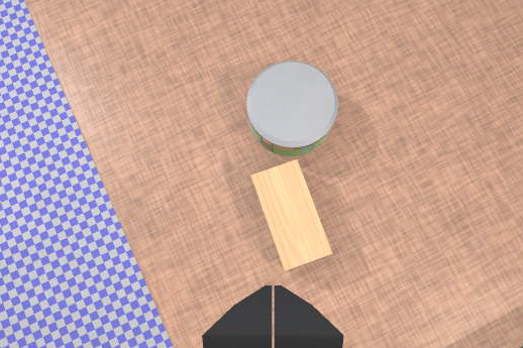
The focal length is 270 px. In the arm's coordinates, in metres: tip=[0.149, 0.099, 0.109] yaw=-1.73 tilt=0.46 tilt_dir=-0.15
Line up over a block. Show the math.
Block: at (291, 215)
Where the gripper would land: (273, 276)
Error right in the image ≈ 0.016 m
Error up in the image ≈ 0.057 m
Image right, in the arm's axes = (cos(yaw), sin(yaw)) = (cos(-1.73), sin(-1.73)) = (-0.159, -0.987)
Image up, in the arm's axes = (-sin(yaw), cos(yaw)) = (0.987, -0.159)
Move = error right * image right + error up * image up = 0.016 * (-0.159, -0.987) + 0.057 * (0.987, -0.159) = (0.054, -0.025) m
Goal = tip + move = (0.149, 0.099) + (0.054, -0.025) = (0.203, 0.074) m
Length of the move = sqrt(0.054^2 + (-0.025)^2) = 0.060 m
Lined up before moving (within 0.02 m)? 0.060 >= 0.02, so no
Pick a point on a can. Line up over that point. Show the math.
Can: at (292, 108)
Where the gripper would land: (273, 276)
Error right in the image ≈ 0.017 m
Error up in the image ≈ 0.155 m
Image right, in the arm's axes = (cos(yaw), sin(yaw)) = (cos(-1.73), sin(-1.73)) = (-0.159, -0.987)
Image up, in the arm's axes = (-sin(yaw), cos(yaw)) = (0.987, -0.159)
Move = error right * image right + error up * image up = 0.017 * (-0.159, -0.987) + 0.155 * (0.987, -0.159) = (0.150, -0.041) m
Goal = tip + move = (0.149, 0.099) + (0.150, -0.041) = (0.299, 0.058) m
Length of the move = sqrt(0.150^2 + (-0.041)^2) = 0.156 m
Lined up before moving (within 0.02 m)? 0.156 >= 0.02, so no
